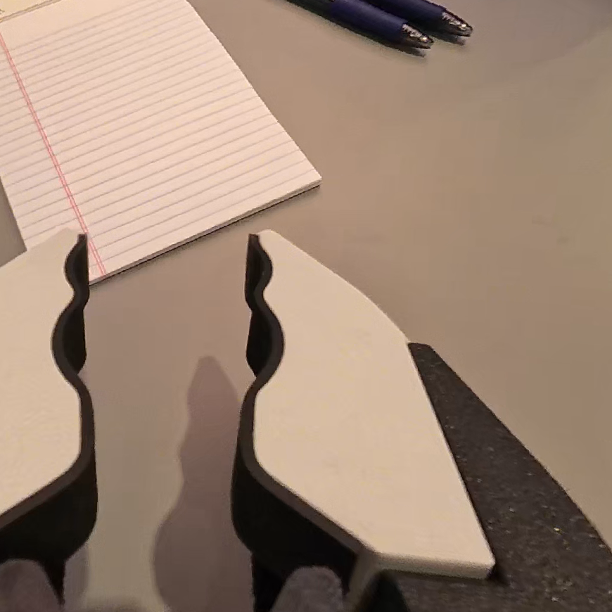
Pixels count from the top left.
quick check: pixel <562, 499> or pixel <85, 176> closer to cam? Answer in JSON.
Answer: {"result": "pixel <562, 499>"}
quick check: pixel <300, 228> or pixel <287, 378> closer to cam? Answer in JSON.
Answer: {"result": "pixel <287, 378>"}
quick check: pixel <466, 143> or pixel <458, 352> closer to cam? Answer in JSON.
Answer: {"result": "pixel <458, 352>"}
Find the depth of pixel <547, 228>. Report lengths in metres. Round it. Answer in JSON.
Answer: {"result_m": 0.25}
